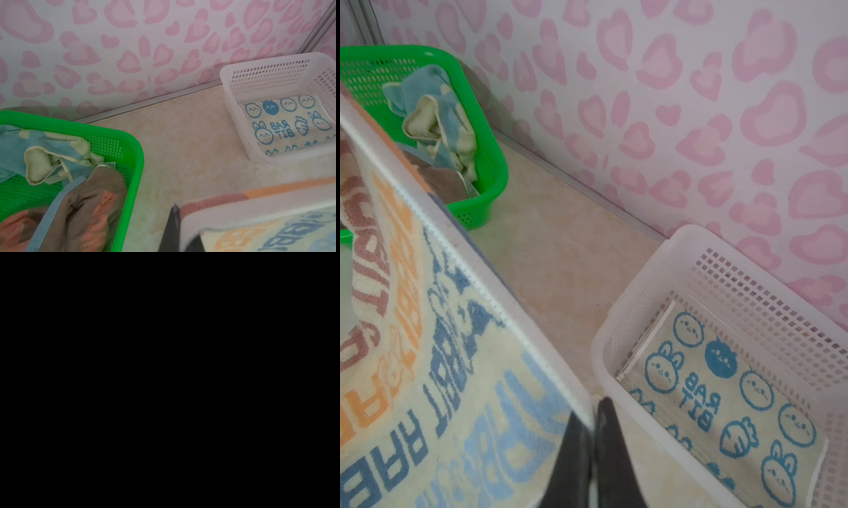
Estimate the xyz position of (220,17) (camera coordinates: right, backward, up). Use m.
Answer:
(0.132, -0.388, 0.251)

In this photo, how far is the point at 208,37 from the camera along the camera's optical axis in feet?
1.392

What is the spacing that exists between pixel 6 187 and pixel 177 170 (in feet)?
1.270

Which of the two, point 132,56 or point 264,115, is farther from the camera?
point 264,115

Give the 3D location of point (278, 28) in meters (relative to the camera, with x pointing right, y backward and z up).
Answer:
(0.338, -0.468, 0.281)

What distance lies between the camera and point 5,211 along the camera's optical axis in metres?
0.377

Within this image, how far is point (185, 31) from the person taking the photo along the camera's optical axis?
39.3 cm

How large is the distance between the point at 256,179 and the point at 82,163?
0.407 meters

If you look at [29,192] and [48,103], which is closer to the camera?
[29,192]

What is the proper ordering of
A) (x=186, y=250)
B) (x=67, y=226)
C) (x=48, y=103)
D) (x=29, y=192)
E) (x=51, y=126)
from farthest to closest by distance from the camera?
1. (x=48, y=103)
2. (x=29, y=192)
3. (x=51, y=126)
4. (x=67, y=226)
5. (x=186, y=250)

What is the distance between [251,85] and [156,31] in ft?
1.024

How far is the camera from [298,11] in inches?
17.41

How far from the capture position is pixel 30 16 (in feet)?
0.948

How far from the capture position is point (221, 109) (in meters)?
0.489

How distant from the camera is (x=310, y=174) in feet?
1.280

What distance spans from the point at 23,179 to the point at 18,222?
0.337 ft

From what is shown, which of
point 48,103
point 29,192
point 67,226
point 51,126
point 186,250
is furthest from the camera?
point 48,103

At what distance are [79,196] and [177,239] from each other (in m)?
0.317

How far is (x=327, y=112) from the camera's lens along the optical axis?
443 mm

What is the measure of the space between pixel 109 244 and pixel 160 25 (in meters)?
0.431

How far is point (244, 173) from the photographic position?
0.398 meters

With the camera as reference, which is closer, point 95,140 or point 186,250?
point 186,250

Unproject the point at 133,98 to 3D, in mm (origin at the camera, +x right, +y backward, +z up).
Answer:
(-104, -515, 80)
